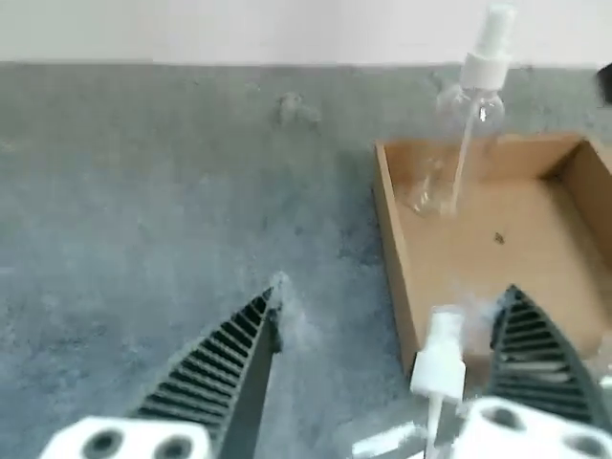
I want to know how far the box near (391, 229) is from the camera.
266 mm.

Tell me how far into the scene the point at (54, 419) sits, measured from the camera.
233 mm.

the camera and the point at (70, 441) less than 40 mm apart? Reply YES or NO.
NO.

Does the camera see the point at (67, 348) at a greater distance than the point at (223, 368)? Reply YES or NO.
YES.

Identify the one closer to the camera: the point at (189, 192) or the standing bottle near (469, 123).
The standing bottle near (469, 123).

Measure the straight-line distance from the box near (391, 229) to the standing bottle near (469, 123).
78 mm.

